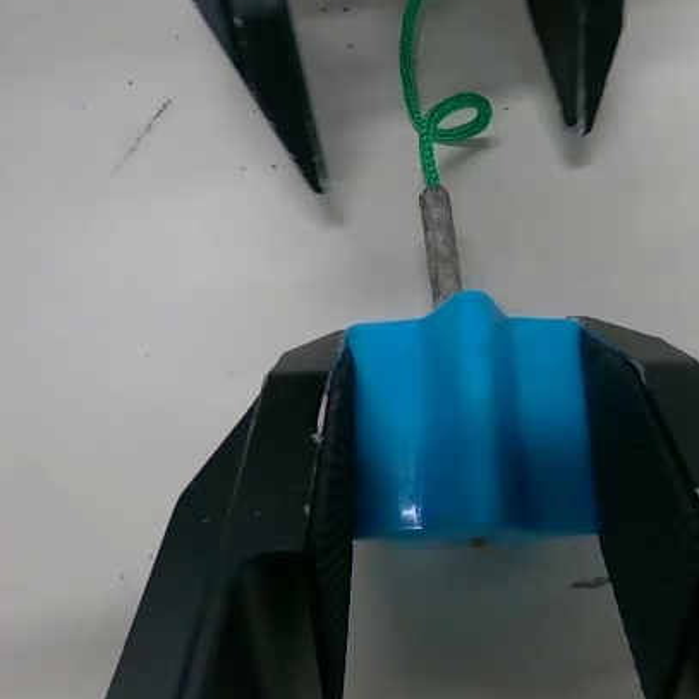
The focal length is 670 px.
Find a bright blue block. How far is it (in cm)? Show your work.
Pixel: (469, 430)
Endpoints: (468, 292), (477, 540)
Apparent span = √((477 - 468)² + (540 - 292)²) = 248 px
Real span ≈ 3.1 cm
Depth = focal length × real span / apparent span = 670 × 3.1 / 248 = 8.4 cm
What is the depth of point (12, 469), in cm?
11.1
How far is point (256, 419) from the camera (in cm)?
7.1
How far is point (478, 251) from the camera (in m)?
0.123
